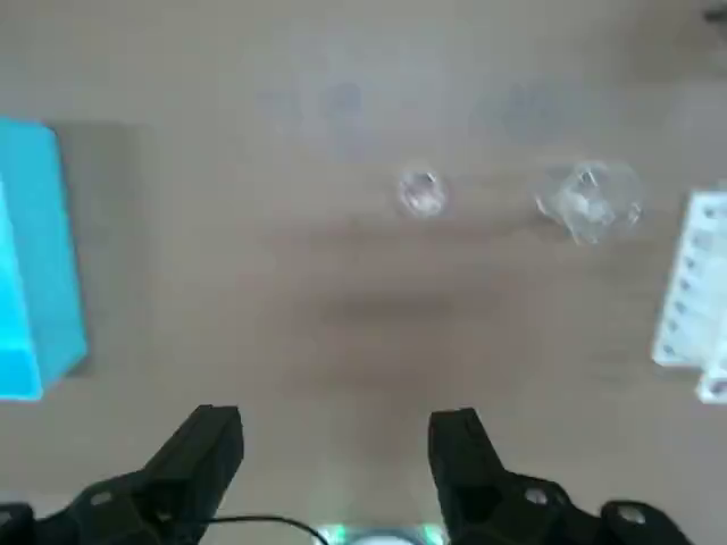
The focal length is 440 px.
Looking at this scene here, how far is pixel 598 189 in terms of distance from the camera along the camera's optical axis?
20.38 inches

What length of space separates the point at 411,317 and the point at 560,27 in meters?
0.372

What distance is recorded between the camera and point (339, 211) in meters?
0.539

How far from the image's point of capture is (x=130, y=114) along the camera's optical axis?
0.516 metres

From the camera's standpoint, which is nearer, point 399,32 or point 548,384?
point 399,32

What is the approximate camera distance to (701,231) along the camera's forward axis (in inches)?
20.50

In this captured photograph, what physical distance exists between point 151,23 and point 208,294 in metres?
0.322

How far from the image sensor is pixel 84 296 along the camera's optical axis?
23.02 inches

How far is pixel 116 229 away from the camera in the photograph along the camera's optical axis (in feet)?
1.826

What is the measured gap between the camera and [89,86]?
20.06 inches

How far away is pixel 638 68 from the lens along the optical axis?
1.579 ft

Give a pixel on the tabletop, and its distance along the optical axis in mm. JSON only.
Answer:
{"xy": [364, 307], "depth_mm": 572}

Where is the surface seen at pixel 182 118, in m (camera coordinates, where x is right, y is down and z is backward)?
(-0.218, -0.187, -0.516)

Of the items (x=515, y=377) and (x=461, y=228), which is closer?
(x=461, y=228)

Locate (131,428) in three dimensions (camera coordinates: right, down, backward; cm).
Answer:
(-34.6, 22.3, -64.0)

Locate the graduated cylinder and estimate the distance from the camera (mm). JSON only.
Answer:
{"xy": [590, 203], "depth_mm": 523}

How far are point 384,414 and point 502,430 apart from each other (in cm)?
16.8

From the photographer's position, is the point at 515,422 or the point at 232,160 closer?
the point at 232,160

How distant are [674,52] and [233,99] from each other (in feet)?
1.616
